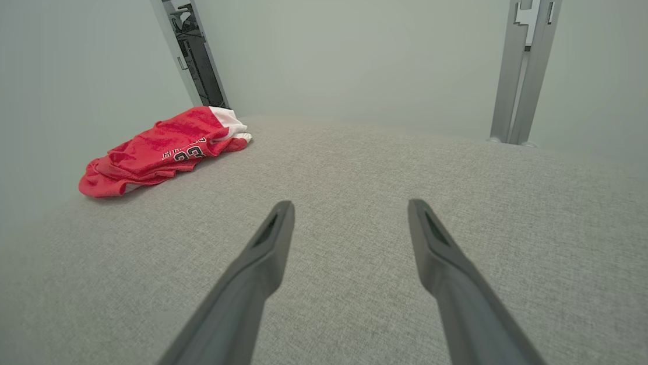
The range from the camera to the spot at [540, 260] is 18.9 centimetres.
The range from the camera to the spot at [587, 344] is 14.2 centimetres.
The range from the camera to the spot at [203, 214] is 31.5 centimetres.
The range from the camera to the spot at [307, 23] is 76.9 centimetres.
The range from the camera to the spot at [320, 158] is 37.3 centimetres.
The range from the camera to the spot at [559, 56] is 48.0 centimetres.
